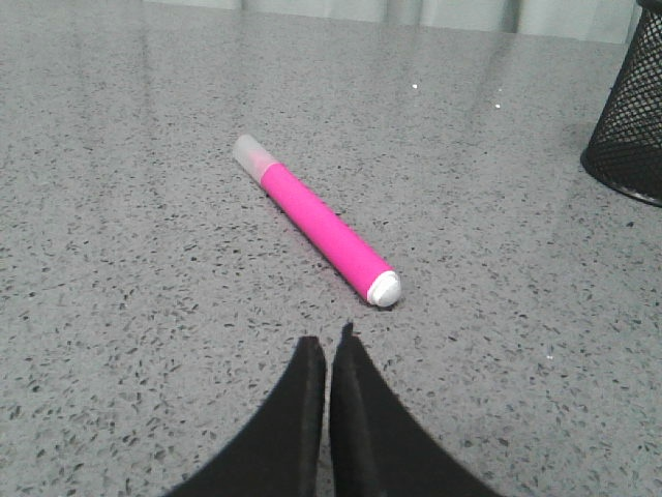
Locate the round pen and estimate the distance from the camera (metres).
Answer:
(316, 221), 0.221 metres

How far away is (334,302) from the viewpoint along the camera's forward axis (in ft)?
0.65

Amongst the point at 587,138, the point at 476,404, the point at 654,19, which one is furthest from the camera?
the point at 587,138

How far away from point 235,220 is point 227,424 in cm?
10.6

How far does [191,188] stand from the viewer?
10.13 inches

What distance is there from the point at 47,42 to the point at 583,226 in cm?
42.3

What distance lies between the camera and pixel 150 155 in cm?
28.1

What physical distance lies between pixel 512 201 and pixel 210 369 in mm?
182

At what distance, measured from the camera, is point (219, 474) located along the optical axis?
6.4cm

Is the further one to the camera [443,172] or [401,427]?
[443,172]

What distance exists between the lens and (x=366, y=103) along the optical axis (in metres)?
0.37

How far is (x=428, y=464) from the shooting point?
68 millimetres

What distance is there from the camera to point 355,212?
0.828 ft

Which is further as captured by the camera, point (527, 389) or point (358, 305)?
point (358, 305)

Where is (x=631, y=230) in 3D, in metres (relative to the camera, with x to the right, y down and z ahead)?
(0.151, 0.001, 0.259)

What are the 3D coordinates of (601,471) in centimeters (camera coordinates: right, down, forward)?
(7.9, 7.1, 15.0)

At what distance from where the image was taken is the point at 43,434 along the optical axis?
5.74 inches
